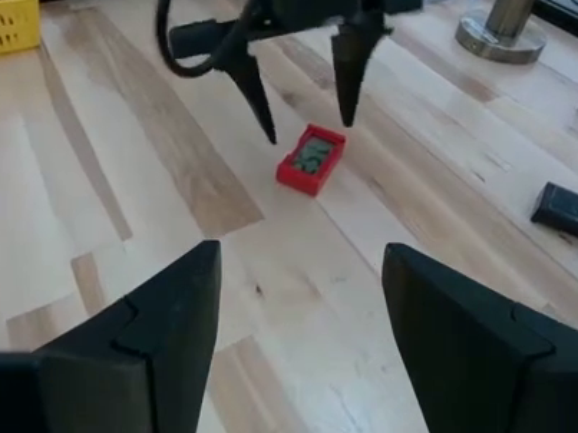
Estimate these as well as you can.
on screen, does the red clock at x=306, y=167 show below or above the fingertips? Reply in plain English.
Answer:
The red clock at x=306, y=167 appears above the fingertips in the frame.
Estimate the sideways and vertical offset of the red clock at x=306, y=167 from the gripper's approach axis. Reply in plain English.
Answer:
The in-plane displacement from the gripper axis to the red clock at x=306, y=167 amounts to 2.3 centimeters right and 5.8 centimeters down.
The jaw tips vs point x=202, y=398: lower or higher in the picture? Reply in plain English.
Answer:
The jaw tips are higher in the picture.
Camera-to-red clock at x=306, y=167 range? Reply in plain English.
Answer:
The distance from the camera to the red clock at x=306, y=167 is 35.4 centimeters.
